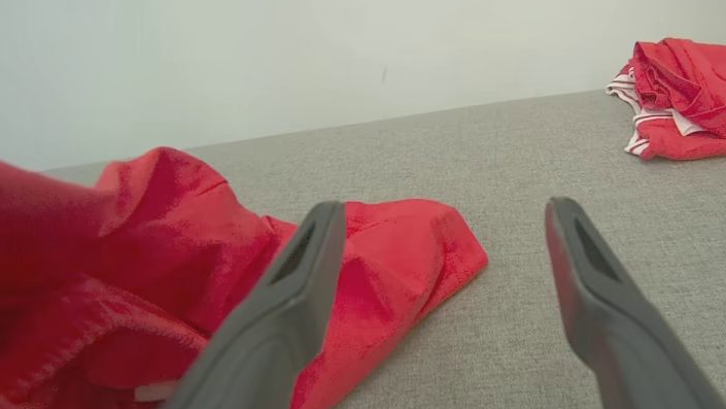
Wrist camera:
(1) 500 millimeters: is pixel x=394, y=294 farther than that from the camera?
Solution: no
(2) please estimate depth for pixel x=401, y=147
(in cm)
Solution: 40.6 centimeters
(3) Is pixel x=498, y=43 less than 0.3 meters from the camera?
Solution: no
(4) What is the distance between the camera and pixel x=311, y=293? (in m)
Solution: 0.093 meters
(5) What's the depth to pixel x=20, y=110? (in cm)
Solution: 77.7 centimeters
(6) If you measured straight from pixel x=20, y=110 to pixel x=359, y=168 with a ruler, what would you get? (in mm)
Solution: 614 millimeters
